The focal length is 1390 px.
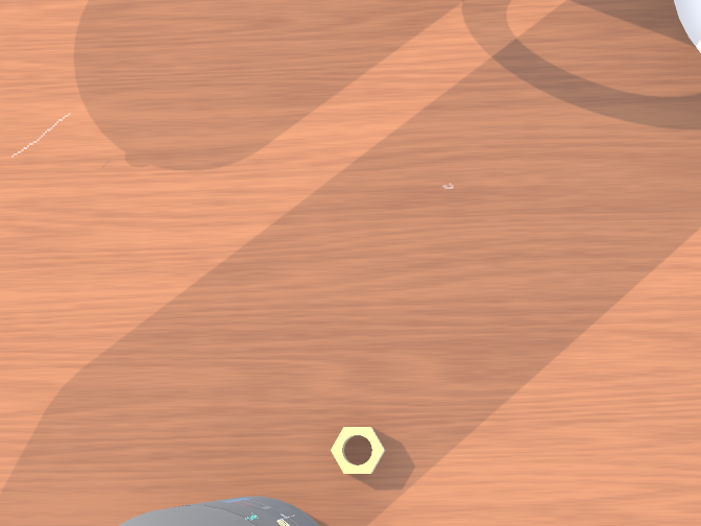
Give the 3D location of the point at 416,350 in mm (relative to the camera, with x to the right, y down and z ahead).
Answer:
(23, 31, 492)

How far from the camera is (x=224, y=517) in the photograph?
0.361 meters

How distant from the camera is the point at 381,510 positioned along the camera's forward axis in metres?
0.485

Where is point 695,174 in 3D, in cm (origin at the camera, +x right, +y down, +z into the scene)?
(12.2, -3.1, 49.3)

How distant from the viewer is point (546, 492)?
0.482 meters

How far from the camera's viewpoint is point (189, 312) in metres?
0.501

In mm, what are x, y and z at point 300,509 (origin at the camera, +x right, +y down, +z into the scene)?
(-17, 86, 488)

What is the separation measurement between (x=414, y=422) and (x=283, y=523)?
0.084 meters

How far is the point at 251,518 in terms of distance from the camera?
1.270 ft

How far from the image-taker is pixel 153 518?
35.9 cm

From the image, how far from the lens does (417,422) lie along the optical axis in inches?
19.23

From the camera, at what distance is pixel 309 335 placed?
496mm

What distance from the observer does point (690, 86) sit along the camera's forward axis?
0.498m
